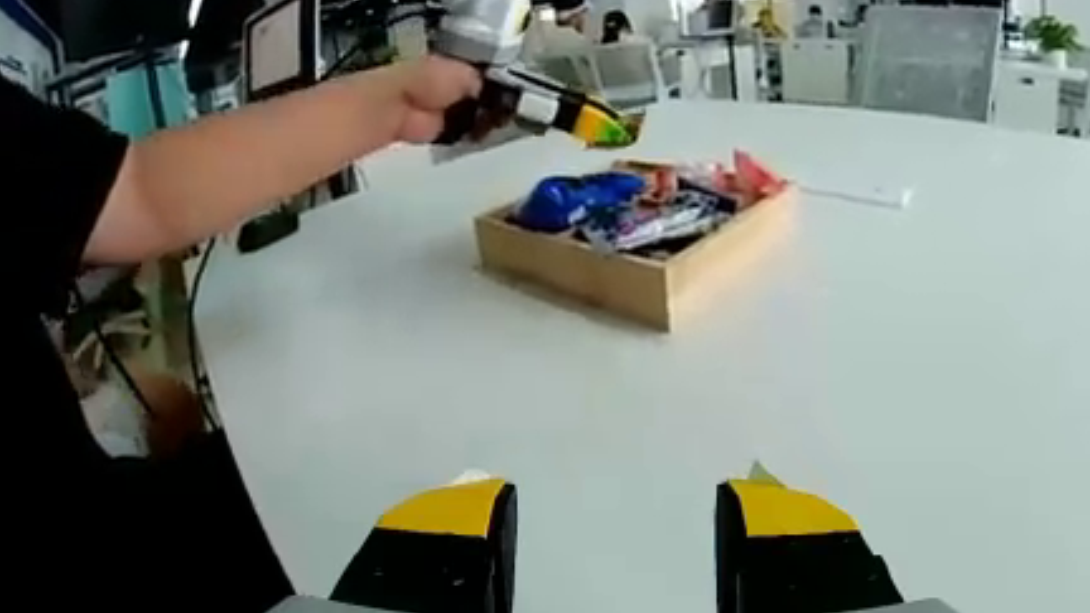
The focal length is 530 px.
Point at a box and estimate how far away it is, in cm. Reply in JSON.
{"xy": [652, 293], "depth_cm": 32.9}
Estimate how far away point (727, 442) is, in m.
0.233
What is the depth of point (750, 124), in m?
0.936
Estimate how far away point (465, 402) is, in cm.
28.3
